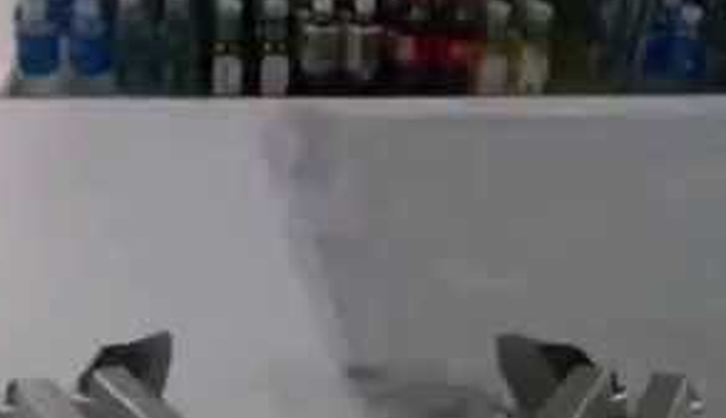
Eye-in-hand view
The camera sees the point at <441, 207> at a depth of 16.6 inches.
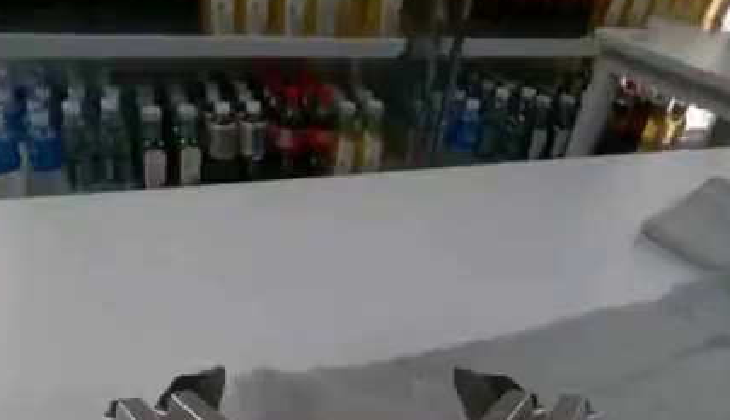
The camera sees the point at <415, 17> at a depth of 48.9 inches.
